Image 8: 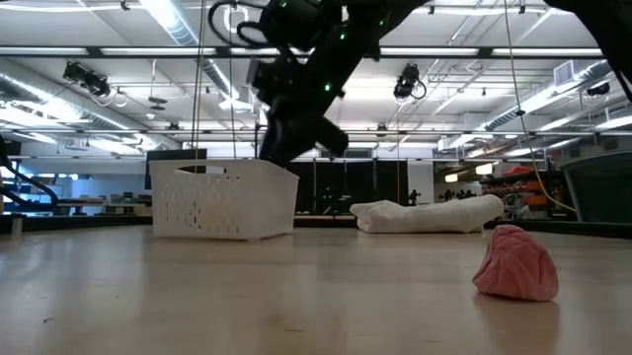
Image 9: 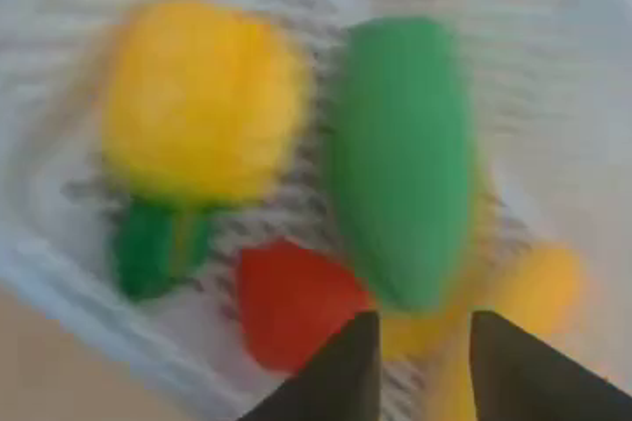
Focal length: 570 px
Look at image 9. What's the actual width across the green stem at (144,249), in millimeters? 24 millimetres
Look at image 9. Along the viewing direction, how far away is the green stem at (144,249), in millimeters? 148 millimetres
